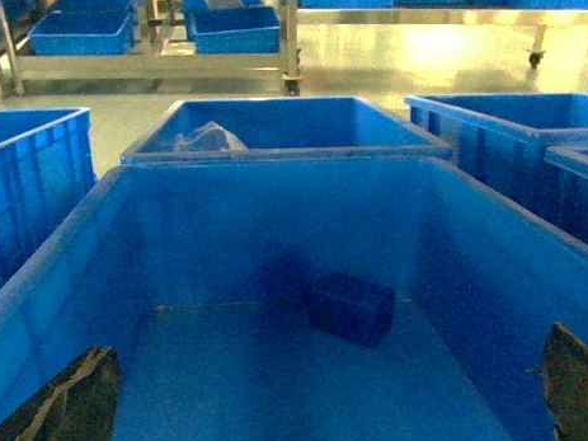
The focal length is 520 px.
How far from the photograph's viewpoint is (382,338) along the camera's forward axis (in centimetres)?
48.4

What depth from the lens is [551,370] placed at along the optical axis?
9.7cm

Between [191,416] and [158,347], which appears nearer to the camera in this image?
[191,416]

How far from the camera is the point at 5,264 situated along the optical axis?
1.958ft

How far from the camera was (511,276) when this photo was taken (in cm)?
35.7

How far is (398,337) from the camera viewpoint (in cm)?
48.6

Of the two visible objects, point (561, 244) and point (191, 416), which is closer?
point (561, 244)

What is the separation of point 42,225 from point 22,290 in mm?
511

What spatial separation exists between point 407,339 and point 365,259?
0.321ft

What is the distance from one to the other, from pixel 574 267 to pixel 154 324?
14.75 inches

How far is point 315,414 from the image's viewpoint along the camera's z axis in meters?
0.398

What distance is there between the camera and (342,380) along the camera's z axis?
0.435 meters

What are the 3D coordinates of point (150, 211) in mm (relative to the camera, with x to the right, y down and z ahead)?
(-141, -9, 498)

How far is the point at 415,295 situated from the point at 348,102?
1.664ft

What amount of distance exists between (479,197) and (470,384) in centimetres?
15.6

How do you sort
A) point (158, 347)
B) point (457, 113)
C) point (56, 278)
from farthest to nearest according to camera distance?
point (457, 113)
point (158, 347)
point (56, 278)

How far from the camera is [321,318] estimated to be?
19.35 inches

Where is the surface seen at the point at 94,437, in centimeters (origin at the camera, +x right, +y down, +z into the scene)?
(-3.4, 3.7, 8.5)

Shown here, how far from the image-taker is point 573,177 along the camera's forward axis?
0.494 m

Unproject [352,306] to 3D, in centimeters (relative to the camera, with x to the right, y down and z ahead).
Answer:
(5.3, 7.9, 46.6)

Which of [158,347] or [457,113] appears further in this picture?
[457,113]

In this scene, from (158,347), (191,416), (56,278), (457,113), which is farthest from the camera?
(457,113)

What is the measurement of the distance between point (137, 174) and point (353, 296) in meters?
0.235
